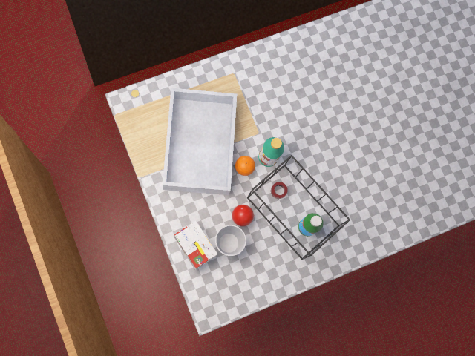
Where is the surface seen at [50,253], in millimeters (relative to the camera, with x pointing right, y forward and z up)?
(-520, 1854, -209)

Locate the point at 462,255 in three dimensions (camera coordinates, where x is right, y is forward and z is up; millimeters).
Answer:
(935, 2783, -323)

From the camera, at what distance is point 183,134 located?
206.2 cm

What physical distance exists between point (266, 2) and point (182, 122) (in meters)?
0.838

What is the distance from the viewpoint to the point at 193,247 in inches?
76.10

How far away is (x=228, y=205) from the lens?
203.3cm

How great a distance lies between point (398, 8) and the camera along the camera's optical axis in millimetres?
2223

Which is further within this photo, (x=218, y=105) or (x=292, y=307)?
(x=292, y=307)

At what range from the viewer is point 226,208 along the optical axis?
6.663ft

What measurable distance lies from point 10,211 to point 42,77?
572mm

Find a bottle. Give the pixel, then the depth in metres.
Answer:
(310,225), 1.928 metres

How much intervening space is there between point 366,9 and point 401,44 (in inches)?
6.50

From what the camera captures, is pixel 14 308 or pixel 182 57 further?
pixel 182 57

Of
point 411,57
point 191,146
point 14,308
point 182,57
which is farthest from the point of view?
point 182,57

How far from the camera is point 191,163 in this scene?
2.046m

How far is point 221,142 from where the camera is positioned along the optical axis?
81.42 inches

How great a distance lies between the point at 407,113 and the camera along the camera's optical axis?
7.050ft

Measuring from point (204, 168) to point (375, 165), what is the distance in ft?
1.771
